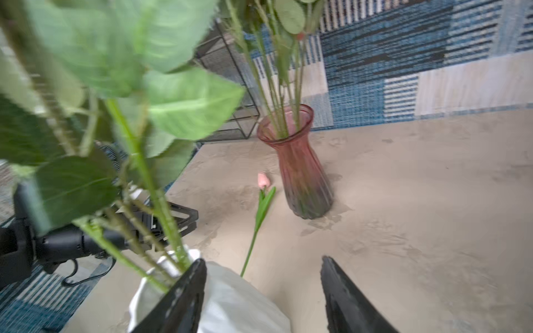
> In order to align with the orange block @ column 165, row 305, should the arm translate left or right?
No orange block in view, so I can't say.
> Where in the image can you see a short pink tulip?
column 260, row 212
